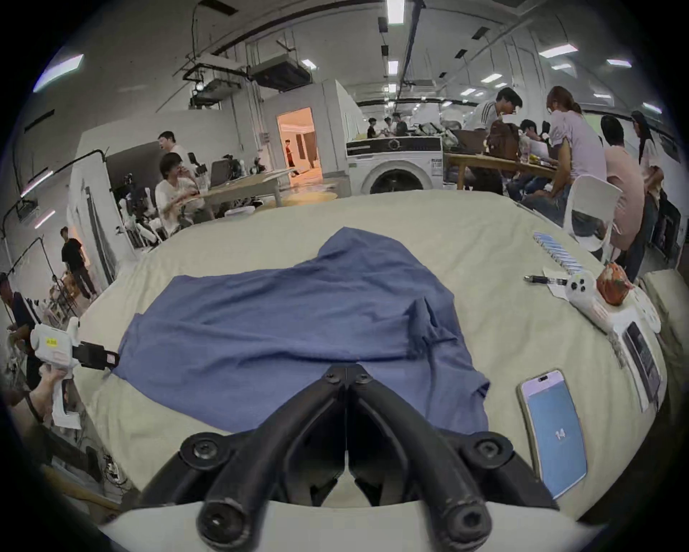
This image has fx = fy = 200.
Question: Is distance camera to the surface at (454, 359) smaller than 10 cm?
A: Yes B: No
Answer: B

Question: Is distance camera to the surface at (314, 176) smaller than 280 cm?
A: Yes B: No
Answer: B

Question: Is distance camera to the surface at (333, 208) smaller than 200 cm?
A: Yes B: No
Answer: A

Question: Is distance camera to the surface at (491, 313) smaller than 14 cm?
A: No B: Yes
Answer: A

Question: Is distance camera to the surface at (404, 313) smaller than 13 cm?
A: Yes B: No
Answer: B

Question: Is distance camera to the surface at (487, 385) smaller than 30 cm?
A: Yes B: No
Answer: A

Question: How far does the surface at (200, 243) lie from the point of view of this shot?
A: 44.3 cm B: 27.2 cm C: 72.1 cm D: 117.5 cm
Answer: C

